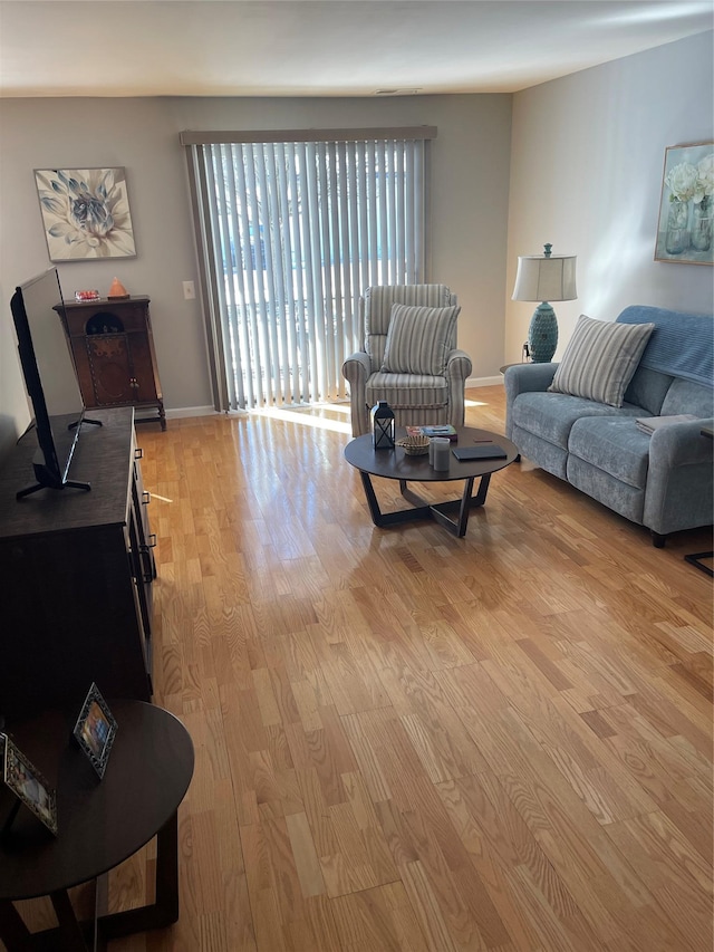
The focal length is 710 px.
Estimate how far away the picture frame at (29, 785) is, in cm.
135.3
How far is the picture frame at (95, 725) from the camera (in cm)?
154.1
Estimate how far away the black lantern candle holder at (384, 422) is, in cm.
366.2
